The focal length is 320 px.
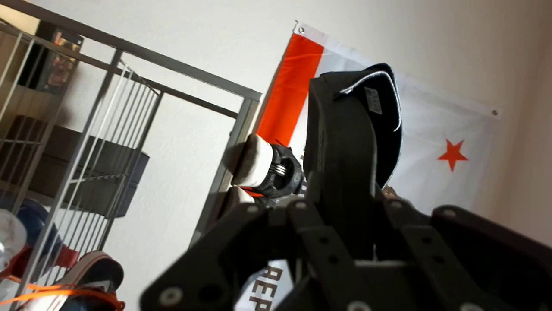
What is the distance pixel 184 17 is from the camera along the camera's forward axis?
3.796ft

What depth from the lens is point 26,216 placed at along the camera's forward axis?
86.6 cm

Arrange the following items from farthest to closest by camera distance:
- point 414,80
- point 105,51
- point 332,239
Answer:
point 414,80 > point 105,51 > point 332,239

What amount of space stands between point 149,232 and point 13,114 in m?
0.53

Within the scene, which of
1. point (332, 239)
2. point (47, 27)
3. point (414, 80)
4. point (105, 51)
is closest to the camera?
point (332, 239)

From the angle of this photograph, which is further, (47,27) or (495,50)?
(495,50)

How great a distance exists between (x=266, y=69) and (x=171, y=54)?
13.69 inches

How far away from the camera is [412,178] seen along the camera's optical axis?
1.26 m

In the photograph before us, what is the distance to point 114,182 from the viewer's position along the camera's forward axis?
0.94 m

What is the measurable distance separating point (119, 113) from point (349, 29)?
2.996 ft

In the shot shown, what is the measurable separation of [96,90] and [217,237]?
3.892ft

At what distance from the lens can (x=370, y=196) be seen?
0.14m

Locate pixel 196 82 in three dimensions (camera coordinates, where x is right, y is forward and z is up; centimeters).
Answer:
(-30.0, 115.6, 26.9)

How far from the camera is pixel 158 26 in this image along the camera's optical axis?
1143 millimetres

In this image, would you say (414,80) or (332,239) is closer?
(332,239)

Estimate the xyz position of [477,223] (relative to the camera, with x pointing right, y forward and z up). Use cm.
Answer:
(7.2, 11.5, -2.5)

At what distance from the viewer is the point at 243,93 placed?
1.595 ft

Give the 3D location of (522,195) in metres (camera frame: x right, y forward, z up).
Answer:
(0.923, 1.200, -0.147)

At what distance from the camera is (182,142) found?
3.755ft

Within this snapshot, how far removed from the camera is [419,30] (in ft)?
4.23

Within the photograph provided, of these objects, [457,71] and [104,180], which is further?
[457,71]

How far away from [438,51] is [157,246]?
1327mm
